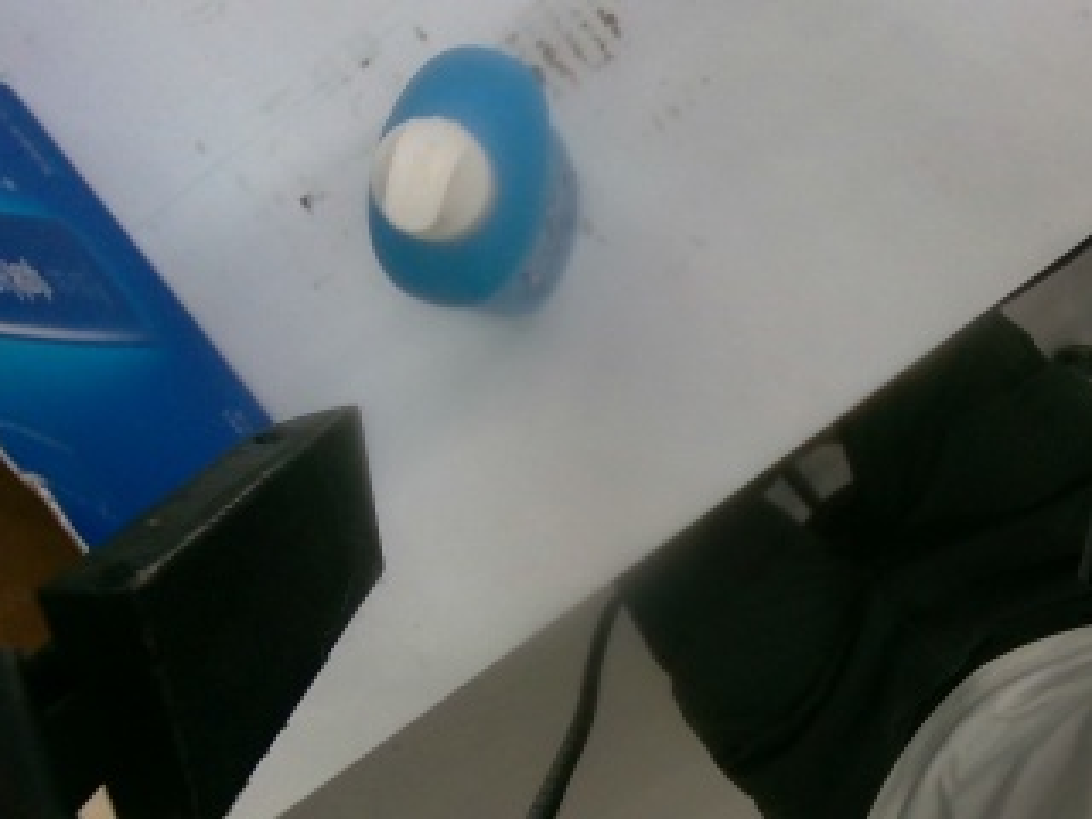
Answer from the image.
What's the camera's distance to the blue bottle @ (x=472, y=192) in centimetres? 20.4
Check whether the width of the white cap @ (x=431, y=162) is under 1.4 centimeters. no
